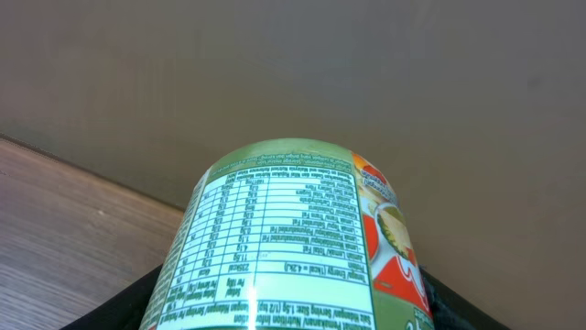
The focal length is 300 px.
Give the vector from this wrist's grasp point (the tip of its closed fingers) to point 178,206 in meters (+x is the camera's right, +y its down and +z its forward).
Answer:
(-0.111, 0.007, 0.200)

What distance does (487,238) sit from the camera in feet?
0.745

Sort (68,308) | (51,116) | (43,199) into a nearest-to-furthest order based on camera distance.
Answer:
(68,308) < (43,199) < (51,116)

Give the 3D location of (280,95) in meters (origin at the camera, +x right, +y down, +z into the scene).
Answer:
(-0.007, -0.049, 0.211)

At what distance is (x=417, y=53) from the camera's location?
0.568ft

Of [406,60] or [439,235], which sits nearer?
[406,60]

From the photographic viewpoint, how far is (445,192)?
0.216 metres

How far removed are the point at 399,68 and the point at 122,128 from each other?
0.235m

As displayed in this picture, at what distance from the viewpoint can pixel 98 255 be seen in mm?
234

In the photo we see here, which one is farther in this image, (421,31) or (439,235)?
(439,235)

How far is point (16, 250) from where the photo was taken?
22.1 centimetres

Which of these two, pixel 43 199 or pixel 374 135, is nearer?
pixel 374 135

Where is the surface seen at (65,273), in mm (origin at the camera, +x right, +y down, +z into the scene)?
(-166, 81, 217)

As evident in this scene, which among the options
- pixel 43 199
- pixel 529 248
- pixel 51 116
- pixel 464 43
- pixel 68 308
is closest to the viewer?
pixel 464 43

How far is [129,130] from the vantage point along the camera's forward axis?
0.265 metres

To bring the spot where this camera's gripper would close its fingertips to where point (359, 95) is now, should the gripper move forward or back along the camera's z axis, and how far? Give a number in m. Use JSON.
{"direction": "forward", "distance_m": 0.101}

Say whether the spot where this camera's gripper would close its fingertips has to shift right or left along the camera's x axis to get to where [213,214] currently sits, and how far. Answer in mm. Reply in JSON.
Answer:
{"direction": "left", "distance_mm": 18}

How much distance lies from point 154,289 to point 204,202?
0.075ft

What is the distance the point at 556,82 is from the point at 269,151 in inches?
7.03

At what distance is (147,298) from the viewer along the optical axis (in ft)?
0.230

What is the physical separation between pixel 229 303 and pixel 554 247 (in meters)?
0.264

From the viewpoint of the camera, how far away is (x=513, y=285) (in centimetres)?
24.4

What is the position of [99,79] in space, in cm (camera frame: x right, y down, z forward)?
(-15.7, -7.0, 24.3)

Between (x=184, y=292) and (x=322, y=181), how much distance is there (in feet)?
0.125

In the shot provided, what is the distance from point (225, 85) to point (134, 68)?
7.7cm

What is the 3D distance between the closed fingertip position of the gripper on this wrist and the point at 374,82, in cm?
13.9

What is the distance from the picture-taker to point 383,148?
211mm
